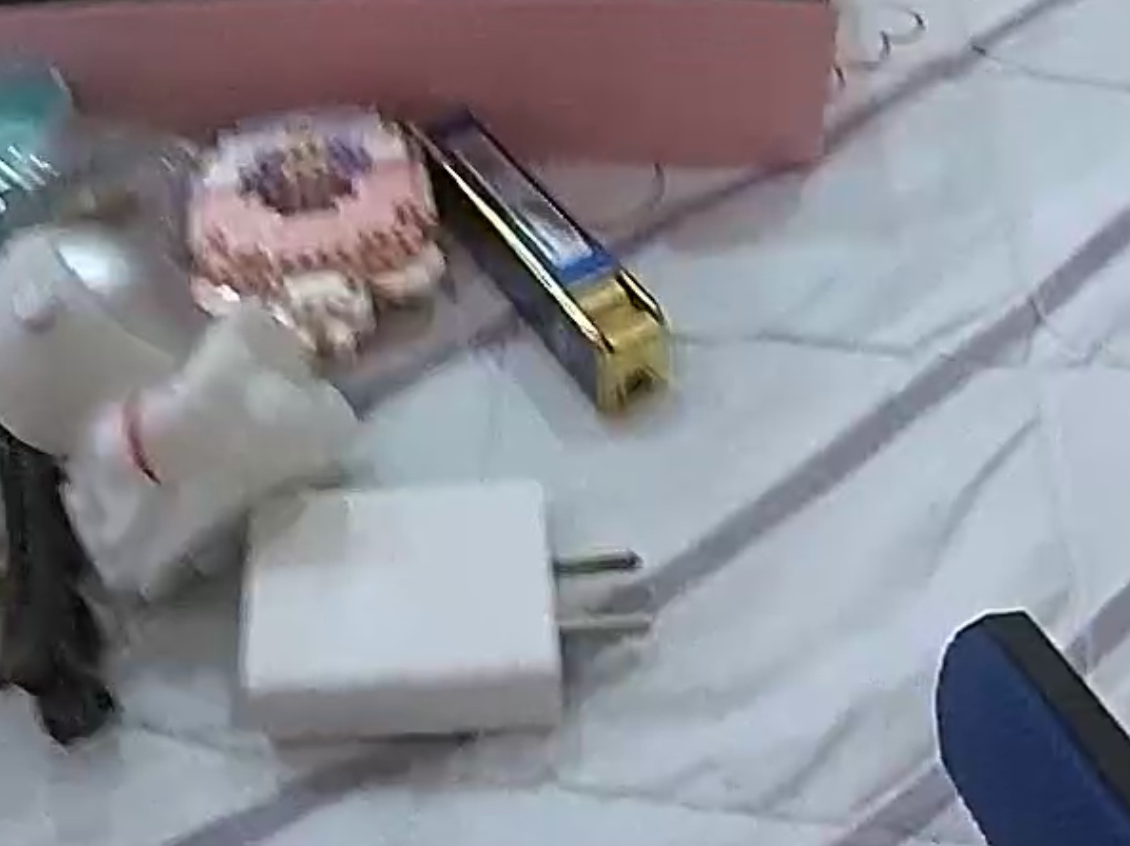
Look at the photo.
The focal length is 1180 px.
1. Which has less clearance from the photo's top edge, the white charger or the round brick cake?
The round brick cake
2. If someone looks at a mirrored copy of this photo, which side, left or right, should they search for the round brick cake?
Right
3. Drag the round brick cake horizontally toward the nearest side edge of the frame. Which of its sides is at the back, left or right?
Right
